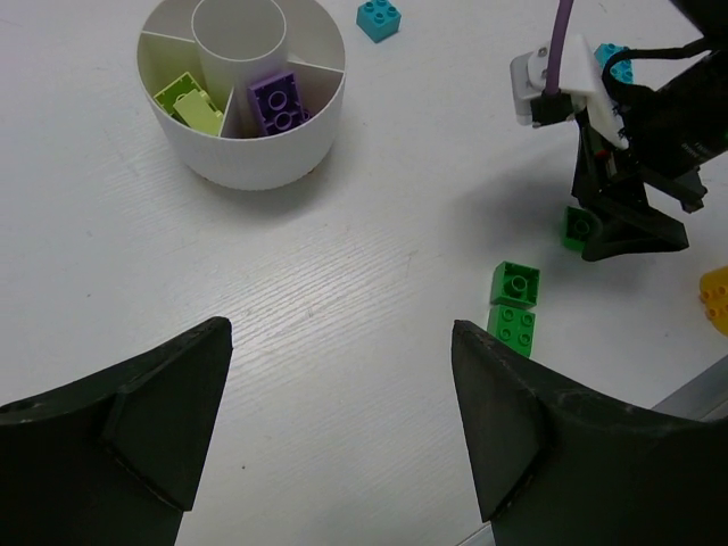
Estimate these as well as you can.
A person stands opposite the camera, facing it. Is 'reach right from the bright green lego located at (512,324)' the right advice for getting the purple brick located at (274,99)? Yes
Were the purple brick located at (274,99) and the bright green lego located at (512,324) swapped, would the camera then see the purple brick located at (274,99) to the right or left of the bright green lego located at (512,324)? Right
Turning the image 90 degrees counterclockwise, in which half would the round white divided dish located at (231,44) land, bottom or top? Bottom
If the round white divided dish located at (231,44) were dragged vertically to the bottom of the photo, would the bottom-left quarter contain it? Yes
